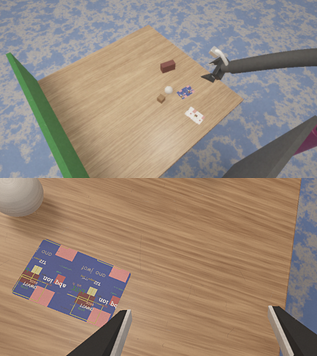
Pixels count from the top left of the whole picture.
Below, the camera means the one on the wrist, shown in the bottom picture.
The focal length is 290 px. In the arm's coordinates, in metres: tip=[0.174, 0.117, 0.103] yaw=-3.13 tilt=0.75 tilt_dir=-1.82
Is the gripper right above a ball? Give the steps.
Ball: at (19, 192)
Spot straight below the gripper: (170, 329)
Error right in the picture ≈ -0.130 m
Error up in the picture ≈ 0.107 m
Picture right, in the arm's axes = (cos(yaw), sin(yaw)) = (cos(-3.13), sin(-3.13)) = (-1.000, -0.012)
Picture up, in the arm's axes = (-sin(yaw), cos(yaw)) = (0.012, -1.000)
Move = error right × picture right + error up × picture up = -0.130 × (-1.000, -0.012) + 0.107 × (0.012, -1.000) = (0.131, -0.105) m
New position = tip + move = (0.174, 0.117) + (0.131, -0.105) = (0.305, 0.012) m
Length of the move = √(0.131² + (-0.105)²) = 0.168 m
Lined up (within 0.02 m)? 0.168 ≥ 0.02, so no
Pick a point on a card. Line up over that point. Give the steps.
Card: at (72, 283)
Spot straight below the gripper: (170, 329)
Error right in the picture ≈ -0.087 m
Error up in the picture ≈ 0.040 m
Picture right, in the arm's axes = (cos(yaw), sin(yaw)) = (cos(-3.13), sin(-3.13)) = (-1.000, -0.012)
Picture up, in the arm's axes = (-sin(yaw), cos(yaw)) = (0.012, -1.000)
Move = error right × picture right + error up × picture up = -0.087 × (-1.000, -0.012) + 0.040 × (0.012, -1.000) = (0.087, -0.039) m
New position = tip + move = (0.174, 0.117) + (0.087, -0.039) = (0.261, 0.078) m
Length of the move = √(0.087² + (-0.039)²) = 0.095 m
Lined up before moving (within 0.02 m)? 0.095 ≥ 0.02, so no
